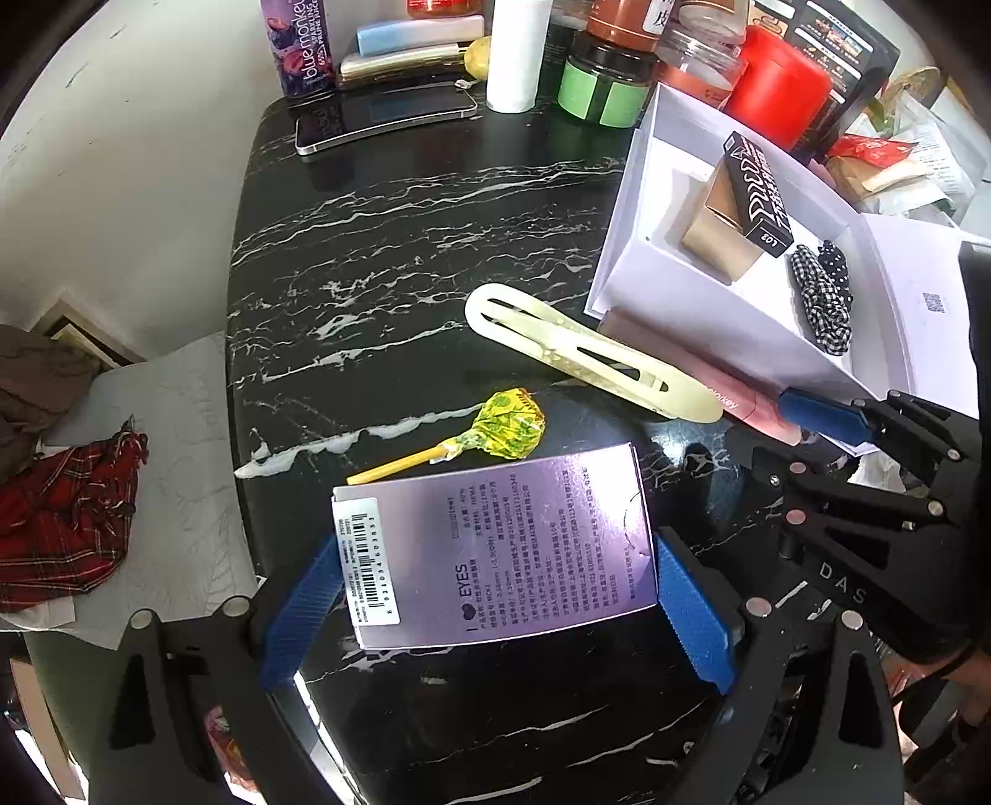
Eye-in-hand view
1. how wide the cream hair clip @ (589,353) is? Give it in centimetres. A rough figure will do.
2 cm wide.
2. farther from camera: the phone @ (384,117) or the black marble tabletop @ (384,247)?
The phone is deeper.
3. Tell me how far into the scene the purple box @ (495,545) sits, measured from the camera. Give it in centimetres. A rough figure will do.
The purple box @ (495,545) sits about 10 cm away.
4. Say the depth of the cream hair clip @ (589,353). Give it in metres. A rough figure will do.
Somewhere near 0.16 m.
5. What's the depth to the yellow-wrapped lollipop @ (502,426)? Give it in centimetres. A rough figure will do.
It's 14 cm away.
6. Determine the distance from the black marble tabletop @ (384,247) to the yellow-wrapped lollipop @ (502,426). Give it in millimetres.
It's about 122 mm.
